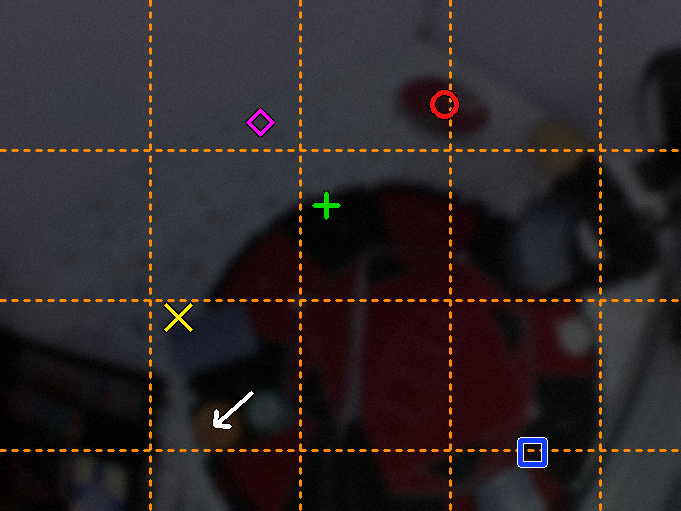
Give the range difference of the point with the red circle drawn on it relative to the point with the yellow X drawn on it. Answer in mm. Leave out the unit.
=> 200
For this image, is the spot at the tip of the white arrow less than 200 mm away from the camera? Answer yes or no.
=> No.
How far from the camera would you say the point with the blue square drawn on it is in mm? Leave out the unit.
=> 306
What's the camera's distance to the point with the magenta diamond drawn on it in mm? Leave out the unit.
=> 542
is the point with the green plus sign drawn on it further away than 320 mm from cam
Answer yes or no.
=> Yes.
